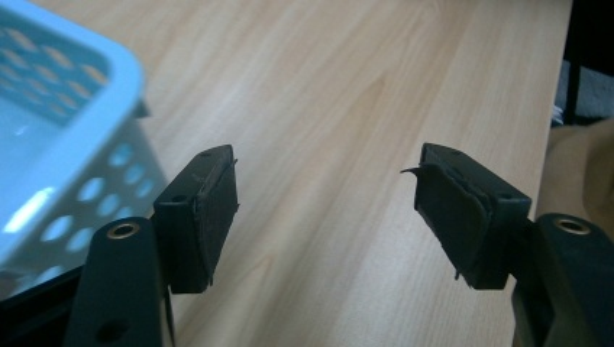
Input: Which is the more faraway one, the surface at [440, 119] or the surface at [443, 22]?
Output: surface at [443, 22]
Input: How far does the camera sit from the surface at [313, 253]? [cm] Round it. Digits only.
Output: 16
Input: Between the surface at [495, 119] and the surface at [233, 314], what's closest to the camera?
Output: surface at [233, 314]
